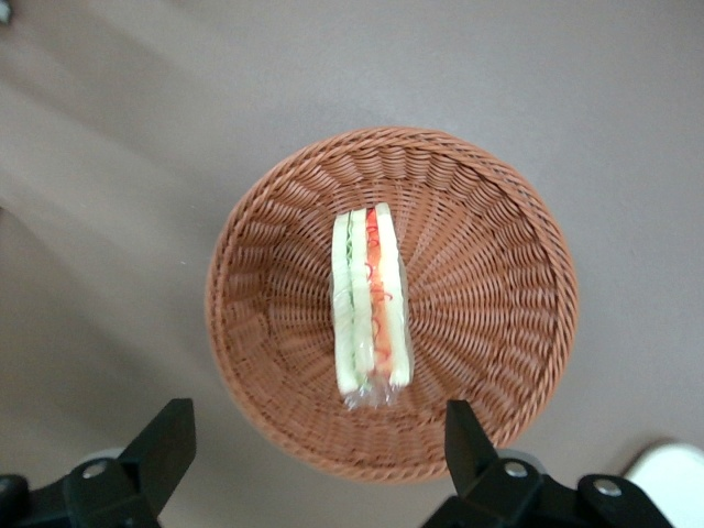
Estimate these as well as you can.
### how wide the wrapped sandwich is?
5.1 centimetres

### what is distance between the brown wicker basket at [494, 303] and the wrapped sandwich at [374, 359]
15.0 centimetres

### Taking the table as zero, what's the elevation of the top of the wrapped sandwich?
13.2 centimetres

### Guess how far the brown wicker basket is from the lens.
37.0 centimetres

